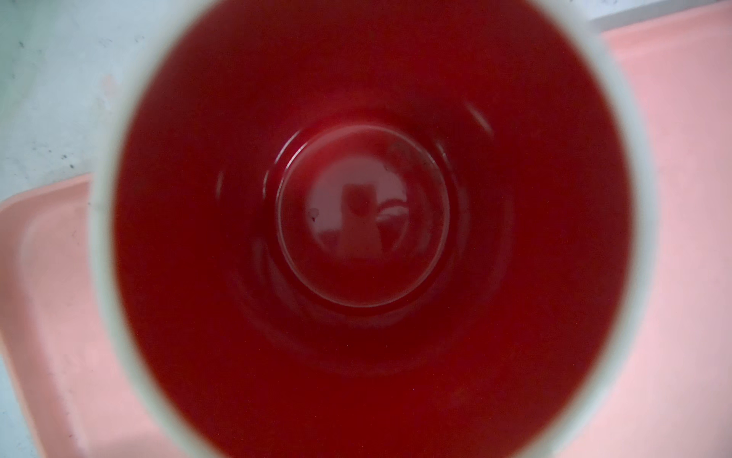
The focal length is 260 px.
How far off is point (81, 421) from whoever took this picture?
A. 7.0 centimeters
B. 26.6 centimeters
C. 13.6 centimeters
C

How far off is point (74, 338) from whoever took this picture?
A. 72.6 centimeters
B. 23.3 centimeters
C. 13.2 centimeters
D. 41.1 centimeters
C

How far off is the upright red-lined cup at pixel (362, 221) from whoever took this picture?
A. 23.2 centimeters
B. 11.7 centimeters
B

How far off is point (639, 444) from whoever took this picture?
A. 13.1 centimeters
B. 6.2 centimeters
A

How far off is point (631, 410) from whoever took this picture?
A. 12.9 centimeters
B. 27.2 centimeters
A

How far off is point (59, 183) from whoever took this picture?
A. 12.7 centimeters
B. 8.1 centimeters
A

